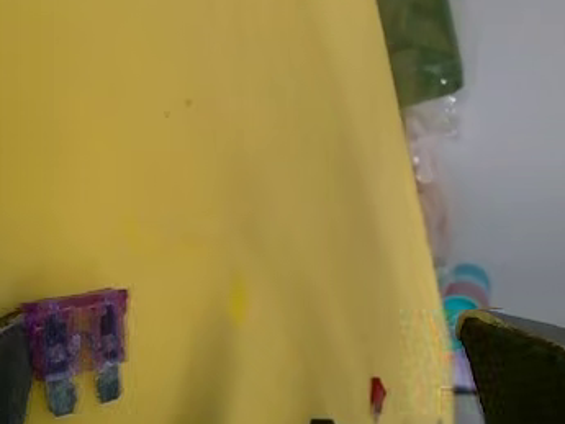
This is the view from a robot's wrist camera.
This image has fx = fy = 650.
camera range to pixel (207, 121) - 170 mm
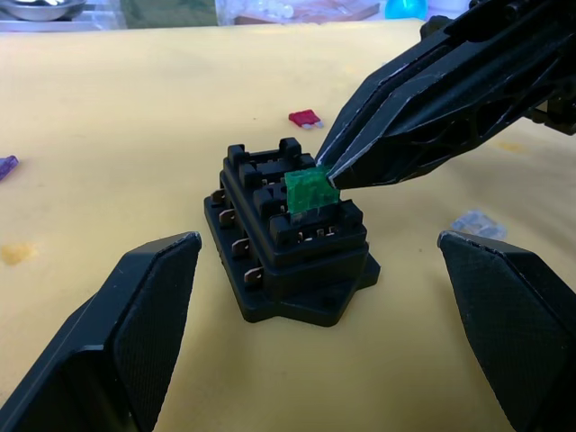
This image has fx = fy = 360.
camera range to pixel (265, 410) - 96 mm
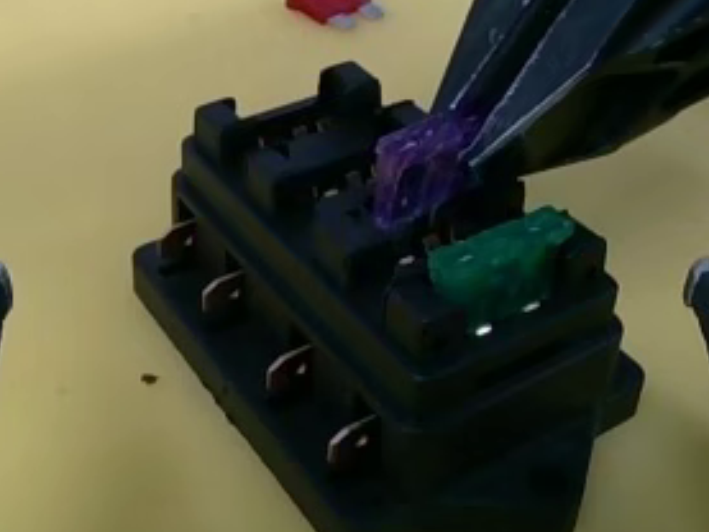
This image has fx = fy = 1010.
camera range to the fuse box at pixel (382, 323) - 123 mm
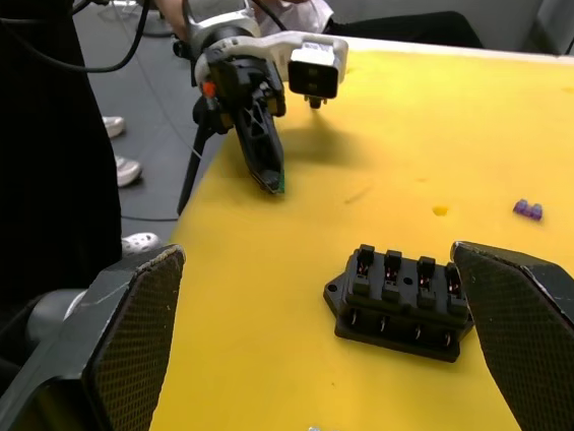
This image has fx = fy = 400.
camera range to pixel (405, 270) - 214 mm
